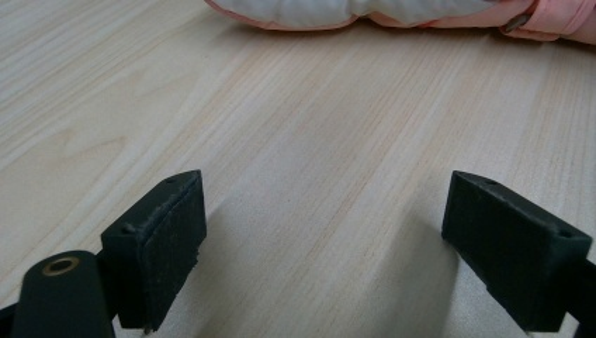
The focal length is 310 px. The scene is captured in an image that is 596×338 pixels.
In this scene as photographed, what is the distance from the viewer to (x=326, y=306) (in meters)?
0.093

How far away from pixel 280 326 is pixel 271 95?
89mm

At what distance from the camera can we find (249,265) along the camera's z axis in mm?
98

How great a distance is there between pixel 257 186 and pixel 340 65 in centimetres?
7.0

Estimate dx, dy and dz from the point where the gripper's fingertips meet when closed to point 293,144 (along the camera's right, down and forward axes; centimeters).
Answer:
(-1.2, -1.7, 0.6)

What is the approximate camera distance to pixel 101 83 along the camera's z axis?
13.4cm

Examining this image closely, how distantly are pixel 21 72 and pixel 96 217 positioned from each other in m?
0.087

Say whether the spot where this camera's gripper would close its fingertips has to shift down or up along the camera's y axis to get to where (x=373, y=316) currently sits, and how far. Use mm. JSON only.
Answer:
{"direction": "down", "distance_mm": 37}

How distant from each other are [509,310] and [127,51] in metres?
0.173

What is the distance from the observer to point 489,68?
0.139 metres

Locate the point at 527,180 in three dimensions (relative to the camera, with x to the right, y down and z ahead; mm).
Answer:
(85, 4, 112)

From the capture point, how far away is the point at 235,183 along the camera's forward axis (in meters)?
0.112

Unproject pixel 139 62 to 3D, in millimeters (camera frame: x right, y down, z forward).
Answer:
(-73, -49, 140)

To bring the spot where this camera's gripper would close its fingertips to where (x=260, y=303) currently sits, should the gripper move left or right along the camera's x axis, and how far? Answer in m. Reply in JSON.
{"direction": "left", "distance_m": 0.021}

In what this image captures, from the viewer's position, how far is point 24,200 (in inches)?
4.26

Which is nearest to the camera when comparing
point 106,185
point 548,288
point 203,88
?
point 548,288

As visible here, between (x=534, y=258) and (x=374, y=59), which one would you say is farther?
(x=374, y=59)

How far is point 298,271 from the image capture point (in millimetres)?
97

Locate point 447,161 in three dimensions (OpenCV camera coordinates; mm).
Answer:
(57, -3, 116)

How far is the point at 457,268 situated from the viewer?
0.321 ft

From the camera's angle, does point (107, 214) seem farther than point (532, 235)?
Yes

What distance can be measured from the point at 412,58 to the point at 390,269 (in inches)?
3.85

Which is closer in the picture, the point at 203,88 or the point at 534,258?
the point at 534,258

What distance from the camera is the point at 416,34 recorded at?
15.0 centimetres

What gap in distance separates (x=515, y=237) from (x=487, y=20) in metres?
0.111

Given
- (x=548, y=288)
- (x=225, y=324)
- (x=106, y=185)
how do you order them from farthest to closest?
1. (x=106, y=185)
2. (x=225, y=324)
3. (x=548, y=288)

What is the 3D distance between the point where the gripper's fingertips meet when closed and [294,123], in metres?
0.030
